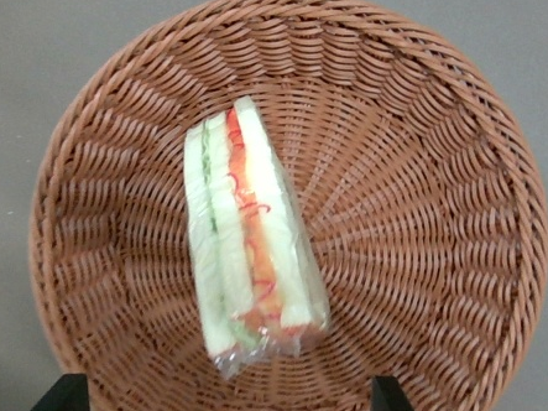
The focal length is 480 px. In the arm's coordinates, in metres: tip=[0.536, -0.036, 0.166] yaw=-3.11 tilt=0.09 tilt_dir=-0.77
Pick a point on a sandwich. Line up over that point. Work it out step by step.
Sandwich: at (248, 242)
Where the gripper would land: (243, 350)
Gap right in the picture: about -0.001 m
Gap up in the picture: about 0.041 m
Picture right, in the arm's axes = (cos(yaw), sin(yaw)) = (cos(-3.11), sin(-3.11)) = (-1.000, -0.032)
Picture up, in the arm's axes = (-sin(yaw), cos(yaw)) = (0.032, -1.000)
Move = gap right * picture right + gap up * picture up = -0.001 * (-1.000, -0.032) + 0.041 * (0.032, -1.000) = (0.002, -0.041) m
New position = tip + move = (0.536, -0.036) + (0.002, -0.041) = (0.538, -0.077) m
Length of the move = sqrt(0.002^2 + (-0.041)^2) = 0.041 m
Lined up before moving (within 0.02 m)? 0.041 >= 0.02, so no
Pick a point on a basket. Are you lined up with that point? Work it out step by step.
Basket: at (427, 237)
Where the gripper would land: (243, 350)
Gap right in the picture: about 0.104 m
Gap up in the picture: about 0.033 m
Picture right, in the arm's axes = (cos(yaw), sin(yaw)) = (cos(-3.11), sin(-3.11)) = (-1.000, -0.032)
Picture up, in the arm's axes = (-sin(yaw), cos(yaw)) = (0.032, -1.000)
Move = gap right * picture right + gap up * picture up = 0.104 * (-1.000, -0.032) + 0.033 * (0.032, -1.000) = (-0.103, -0.036) m
New position = tip + move = (0.536, -0.036) + (-0.103, -0.036) = (0.433, -0.072) m
Length of the move = sqrt((-0.103)^2 + (-0.036)^2) = 0.109 m
Lined up (within 0.02 m)? 0.109 >= 0.02, so no
